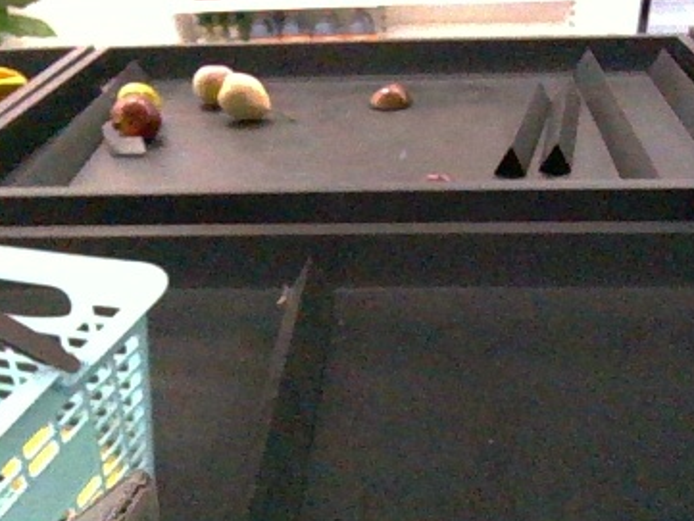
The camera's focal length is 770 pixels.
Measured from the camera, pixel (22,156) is 50 inches away.
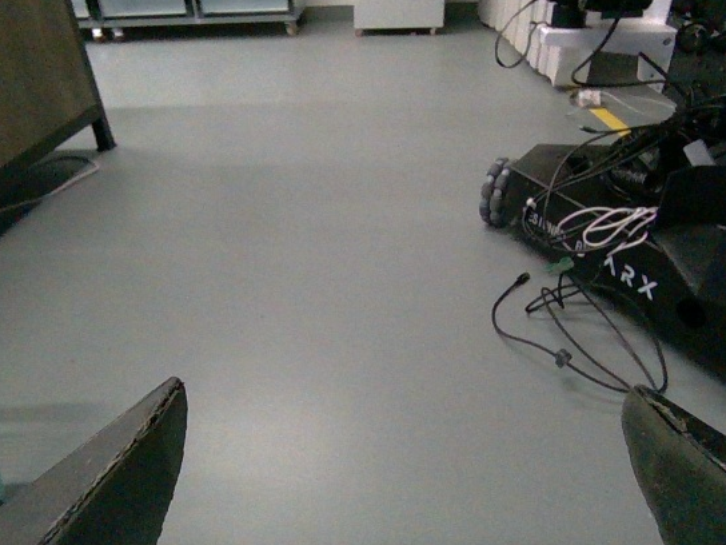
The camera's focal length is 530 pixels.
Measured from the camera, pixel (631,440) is 4 inches away.
